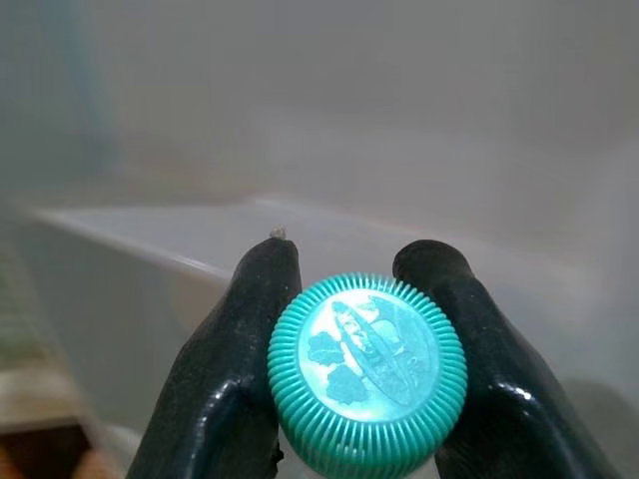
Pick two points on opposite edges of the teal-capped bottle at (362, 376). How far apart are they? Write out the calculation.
Real size ≈ 3.0 cm
Edges: (269, 376), (466, 376)
Size in pixels = 466 − 269 = 197 px
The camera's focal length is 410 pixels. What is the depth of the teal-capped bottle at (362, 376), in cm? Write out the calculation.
Depth = focal length × real size ÷ size in pixels = 410 × 3.0 ÷ 197 = 6.2 cm
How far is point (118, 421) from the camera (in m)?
0.35
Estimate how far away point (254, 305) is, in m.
0.07
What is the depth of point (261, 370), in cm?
6.0
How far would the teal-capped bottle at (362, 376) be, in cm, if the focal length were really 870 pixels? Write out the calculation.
Depth = focal length × real size ÷ size in pixels = 870 × 3.0 ÷ 197 = 13.2 cm
